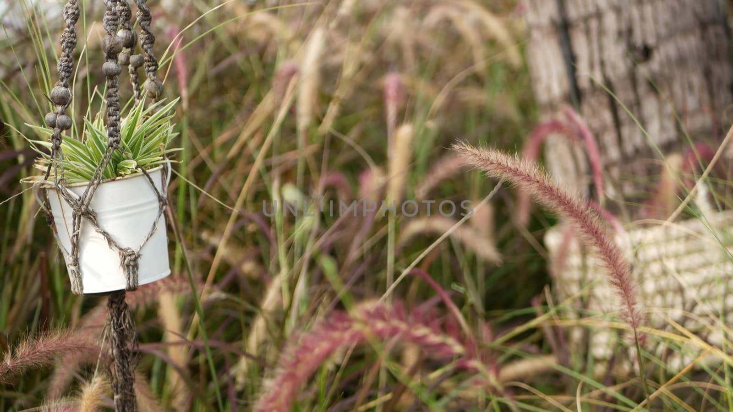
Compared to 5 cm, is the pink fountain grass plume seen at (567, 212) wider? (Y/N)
N

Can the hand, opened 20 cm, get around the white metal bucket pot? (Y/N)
Y

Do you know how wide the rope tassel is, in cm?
2.2

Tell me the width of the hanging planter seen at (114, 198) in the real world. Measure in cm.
12.5

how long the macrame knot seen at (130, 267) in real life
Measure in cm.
3.7

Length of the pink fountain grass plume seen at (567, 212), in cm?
22.5

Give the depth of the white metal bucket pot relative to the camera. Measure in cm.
80.5

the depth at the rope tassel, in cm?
84.6

